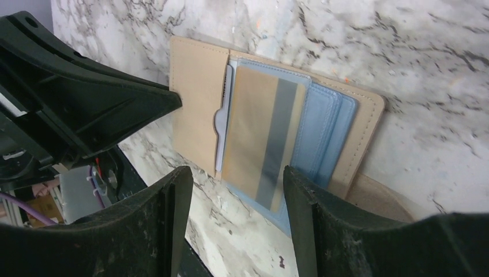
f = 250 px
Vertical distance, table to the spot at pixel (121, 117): 5.1 cm
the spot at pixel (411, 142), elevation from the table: 0.0 cm
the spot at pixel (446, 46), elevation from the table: 0.0 cm
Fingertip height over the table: 2.9 cm
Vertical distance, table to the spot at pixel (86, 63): 6.6 cm
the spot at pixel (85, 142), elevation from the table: 7.7 cm
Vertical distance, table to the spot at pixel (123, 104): 5.0 cm
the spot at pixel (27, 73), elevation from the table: 10.2 cm
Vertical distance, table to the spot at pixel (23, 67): 10.3 cm
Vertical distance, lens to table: 12.8 cm
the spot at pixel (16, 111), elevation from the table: 11.2 cm
